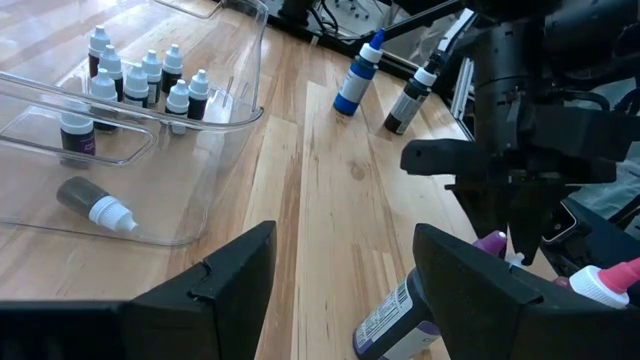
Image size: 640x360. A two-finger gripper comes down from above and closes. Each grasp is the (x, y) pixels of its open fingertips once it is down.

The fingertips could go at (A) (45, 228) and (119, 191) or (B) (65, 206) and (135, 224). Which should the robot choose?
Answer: A

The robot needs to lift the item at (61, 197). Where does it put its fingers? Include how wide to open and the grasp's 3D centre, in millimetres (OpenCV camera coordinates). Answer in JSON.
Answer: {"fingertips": [[69, 236], [127, 198]], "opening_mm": 41, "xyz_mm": [-140, 21, 202]}

